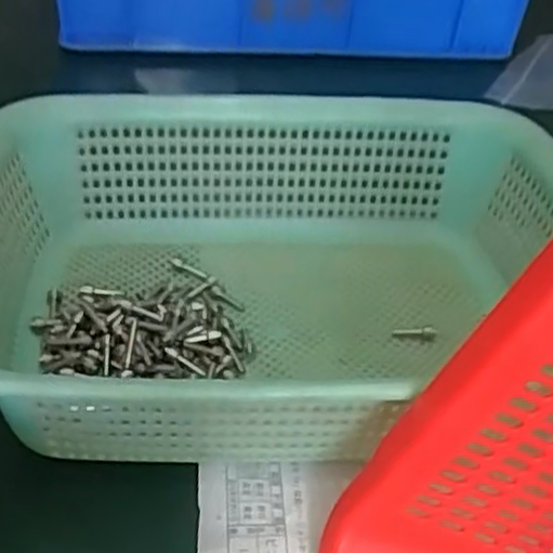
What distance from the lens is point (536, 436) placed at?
244mm

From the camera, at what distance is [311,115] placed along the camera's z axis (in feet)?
1.41

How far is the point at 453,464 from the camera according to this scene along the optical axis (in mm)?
251

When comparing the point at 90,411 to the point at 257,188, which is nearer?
the point at 90,411

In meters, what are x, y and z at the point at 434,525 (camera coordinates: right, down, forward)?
(0.059, 0.092, 0.269)

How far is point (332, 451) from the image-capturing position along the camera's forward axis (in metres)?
0.31

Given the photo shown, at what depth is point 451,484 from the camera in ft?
0.84

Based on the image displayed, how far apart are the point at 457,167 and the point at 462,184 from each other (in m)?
0.01

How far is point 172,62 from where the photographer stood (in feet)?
2.13

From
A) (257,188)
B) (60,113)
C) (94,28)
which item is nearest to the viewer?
(60,113)

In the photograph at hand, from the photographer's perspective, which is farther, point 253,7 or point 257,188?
point 253,7

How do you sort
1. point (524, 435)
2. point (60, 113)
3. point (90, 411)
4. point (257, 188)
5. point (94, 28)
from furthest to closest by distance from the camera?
1. point (94, 28)
2. point (257, 188)
3. point (60, 113)
4. point (90, 411)
5. point (524, 435)

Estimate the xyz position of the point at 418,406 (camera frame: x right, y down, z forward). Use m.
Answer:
(0.050, 0.046, 0.260)

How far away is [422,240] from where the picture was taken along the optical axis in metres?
0.46

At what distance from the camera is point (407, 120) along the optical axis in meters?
0.43

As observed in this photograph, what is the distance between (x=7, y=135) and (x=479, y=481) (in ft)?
0.90

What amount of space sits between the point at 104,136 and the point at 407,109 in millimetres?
165

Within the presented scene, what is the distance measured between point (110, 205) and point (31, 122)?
0.06m

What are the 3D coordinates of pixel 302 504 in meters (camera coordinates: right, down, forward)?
(0.011, 0.099, 0.315)

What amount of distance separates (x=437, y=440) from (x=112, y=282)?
0.708ft

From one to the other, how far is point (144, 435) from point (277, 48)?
0.43 m

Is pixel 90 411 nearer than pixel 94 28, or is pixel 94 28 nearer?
pixel 90 411

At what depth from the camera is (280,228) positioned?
45.5 cm
